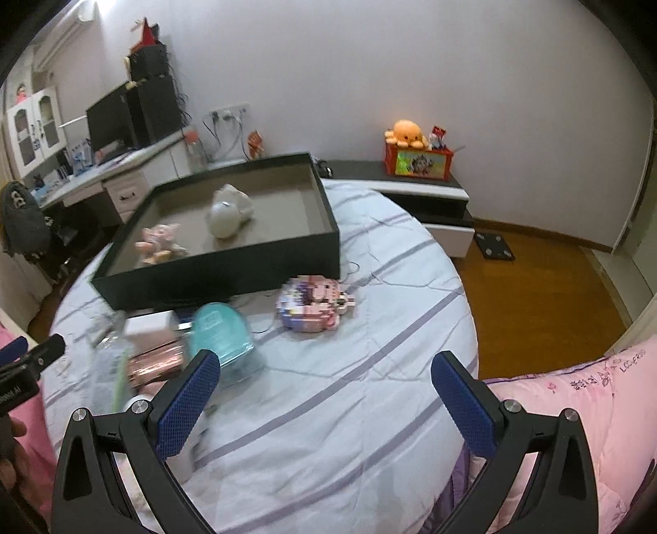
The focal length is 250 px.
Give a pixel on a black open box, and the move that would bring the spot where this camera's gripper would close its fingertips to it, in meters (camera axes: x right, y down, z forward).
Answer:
(229,266), offset (-0.085, -0.050, 0.085)

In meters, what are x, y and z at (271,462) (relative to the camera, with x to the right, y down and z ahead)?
(-0.035, 0.119, 0.133)

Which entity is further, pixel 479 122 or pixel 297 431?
pixel 479 122

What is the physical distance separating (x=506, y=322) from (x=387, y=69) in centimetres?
138.0

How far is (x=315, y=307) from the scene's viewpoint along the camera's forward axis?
200 millimetres

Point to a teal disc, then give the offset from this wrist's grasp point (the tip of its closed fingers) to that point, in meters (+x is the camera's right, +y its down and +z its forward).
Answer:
(224, 332), offset (-0.076, 0.002, 0.048)

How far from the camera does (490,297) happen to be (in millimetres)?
1081

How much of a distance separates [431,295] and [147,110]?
1423 mm

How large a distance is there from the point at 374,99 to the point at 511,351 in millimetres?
1390

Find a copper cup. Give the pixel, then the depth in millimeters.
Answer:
(158,364), 146 millimeters

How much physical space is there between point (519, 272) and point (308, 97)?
5.097 feet

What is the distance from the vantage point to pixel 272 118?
3.782 ft

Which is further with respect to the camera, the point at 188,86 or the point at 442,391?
the point at 188,86

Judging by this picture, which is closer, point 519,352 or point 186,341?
point 186,341

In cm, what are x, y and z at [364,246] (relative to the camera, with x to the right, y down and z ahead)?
(4.6, -3.9, 27.9)

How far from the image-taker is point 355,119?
3.729 ft

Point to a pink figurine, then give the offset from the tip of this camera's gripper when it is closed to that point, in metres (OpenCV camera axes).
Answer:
(158, 242), offset (-0.200, -0.084, 0.126)

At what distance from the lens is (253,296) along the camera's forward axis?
0.24 m

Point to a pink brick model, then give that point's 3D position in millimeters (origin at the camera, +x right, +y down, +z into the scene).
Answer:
[313,306], at (-8, 20, 200)

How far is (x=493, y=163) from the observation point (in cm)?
117.9

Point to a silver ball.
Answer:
(224, 220)

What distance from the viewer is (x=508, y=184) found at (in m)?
1.25

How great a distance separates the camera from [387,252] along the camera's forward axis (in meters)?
0.27
